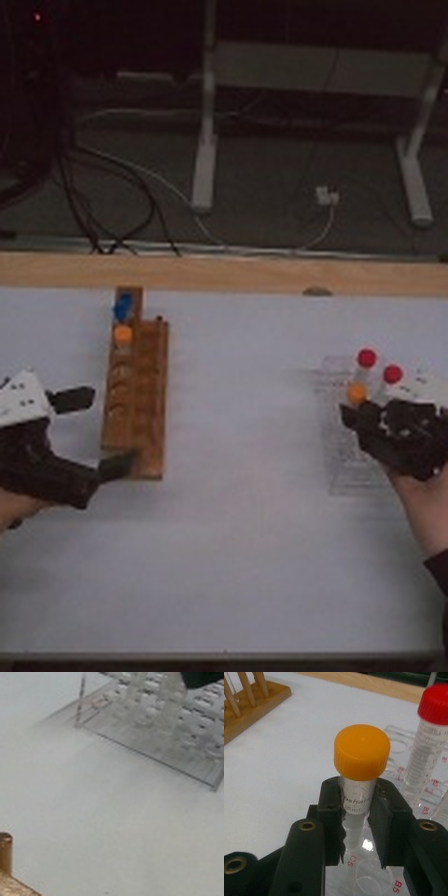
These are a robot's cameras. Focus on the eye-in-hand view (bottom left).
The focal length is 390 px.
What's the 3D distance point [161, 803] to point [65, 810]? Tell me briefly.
83 mm or so.
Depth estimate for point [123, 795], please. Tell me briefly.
Maybe 337 mm.
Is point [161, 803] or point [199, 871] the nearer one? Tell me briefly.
Point [199, 871], it seems.
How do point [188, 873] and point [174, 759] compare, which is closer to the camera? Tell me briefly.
Point [188, 873].
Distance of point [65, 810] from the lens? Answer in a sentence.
I'd estimate 310 mm.
